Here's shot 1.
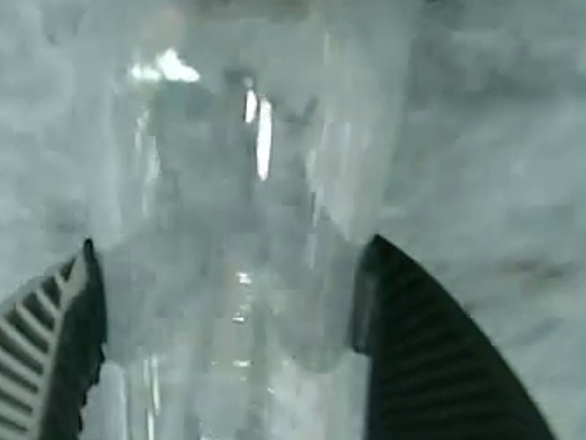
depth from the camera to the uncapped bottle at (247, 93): 12 cm
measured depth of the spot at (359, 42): 12 cm
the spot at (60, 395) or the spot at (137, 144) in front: the spot at (60, 395)
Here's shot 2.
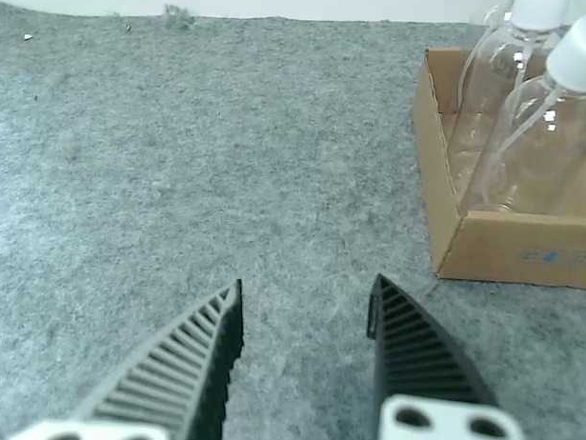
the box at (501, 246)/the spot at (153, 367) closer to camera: the spot at (153, 367)
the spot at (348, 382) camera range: 19 cm
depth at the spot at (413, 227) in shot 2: 24 cm
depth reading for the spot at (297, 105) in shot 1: 12 cm
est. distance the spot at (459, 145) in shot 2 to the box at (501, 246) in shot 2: 9 cm
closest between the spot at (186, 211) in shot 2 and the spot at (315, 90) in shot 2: the spot at (186, 211) in shot 2
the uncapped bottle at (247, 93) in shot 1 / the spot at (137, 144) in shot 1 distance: 2 cm
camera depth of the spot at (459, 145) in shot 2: 27 cm
